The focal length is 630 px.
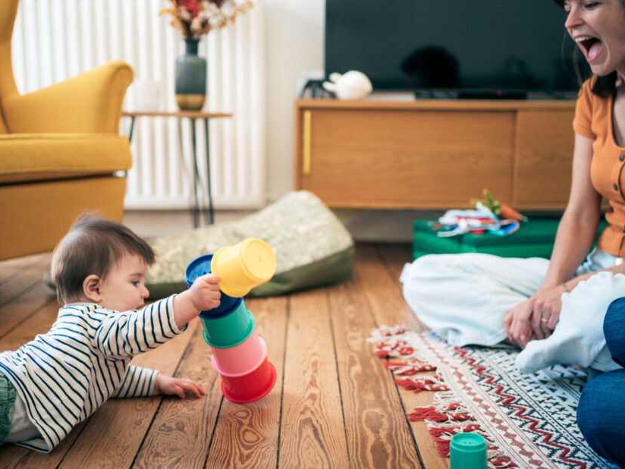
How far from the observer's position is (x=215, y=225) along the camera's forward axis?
2.16 metres

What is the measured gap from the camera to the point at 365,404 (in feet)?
3.68

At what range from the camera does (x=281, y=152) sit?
2849 mm

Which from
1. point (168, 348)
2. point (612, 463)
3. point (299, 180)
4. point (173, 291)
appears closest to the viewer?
point (612, 463)

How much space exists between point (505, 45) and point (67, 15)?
1797mm

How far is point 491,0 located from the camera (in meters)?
2.53

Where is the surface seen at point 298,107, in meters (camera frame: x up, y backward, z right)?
(0.47, -2.35, -0.05)

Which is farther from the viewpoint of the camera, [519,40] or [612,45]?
[519,40]

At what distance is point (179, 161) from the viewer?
8.94 feet

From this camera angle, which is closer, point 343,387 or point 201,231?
point 343,387

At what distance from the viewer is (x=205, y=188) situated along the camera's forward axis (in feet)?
9.08

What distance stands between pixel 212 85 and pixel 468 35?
3.52 feet

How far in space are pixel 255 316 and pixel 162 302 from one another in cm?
77

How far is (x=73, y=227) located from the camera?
106 centimetres

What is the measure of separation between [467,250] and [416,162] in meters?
0.57

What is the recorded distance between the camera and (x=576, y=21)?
1149mm

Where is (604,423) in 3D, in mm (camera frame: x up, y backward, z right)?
(-247, -848, 383)

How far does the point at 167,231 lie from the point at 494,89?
5.07ft

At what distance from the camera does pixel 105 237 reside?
3.29 feet

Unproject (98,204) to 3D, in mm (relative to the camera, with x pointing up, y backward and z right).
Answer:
(86, -1802, -615)

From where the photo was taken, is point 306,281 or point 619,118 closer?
point 619,118

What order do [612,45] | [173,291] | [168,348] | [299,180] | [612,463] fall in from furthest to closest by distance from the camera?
[299,180], [173,291], [168,348], [612,45], [612,463]
